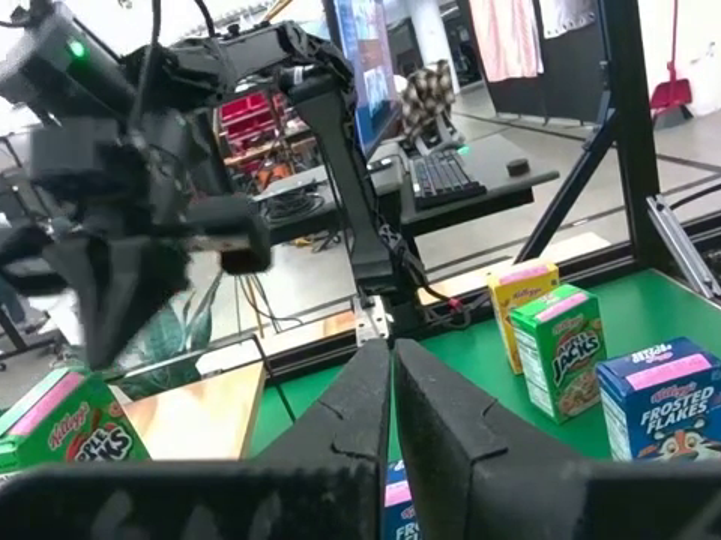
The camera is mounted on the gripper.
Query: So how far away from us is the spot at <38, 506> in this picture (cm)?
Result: 4
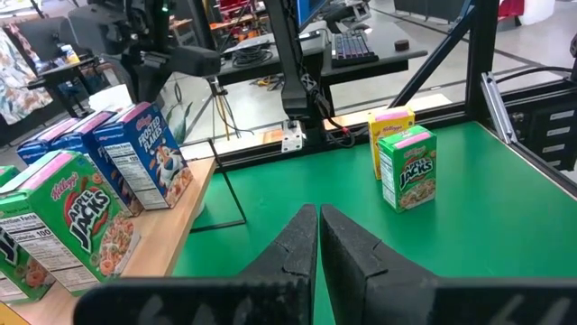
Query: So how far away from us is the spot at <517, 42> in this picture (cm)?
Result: 322
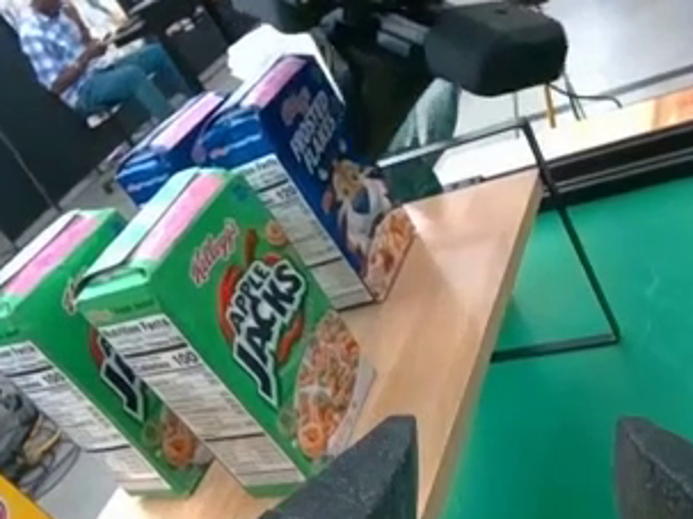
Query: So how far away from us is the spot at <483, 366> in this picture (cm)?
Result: 34
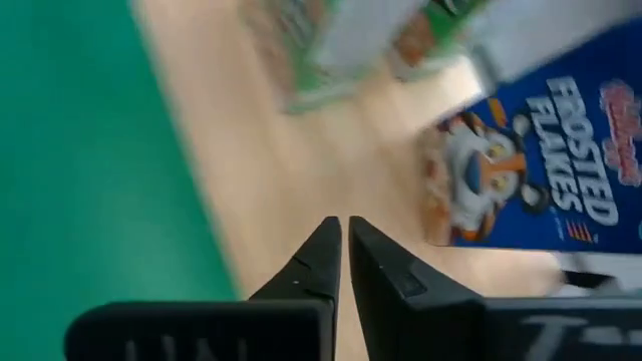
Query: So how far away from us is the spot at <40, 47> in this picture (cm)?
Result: 16
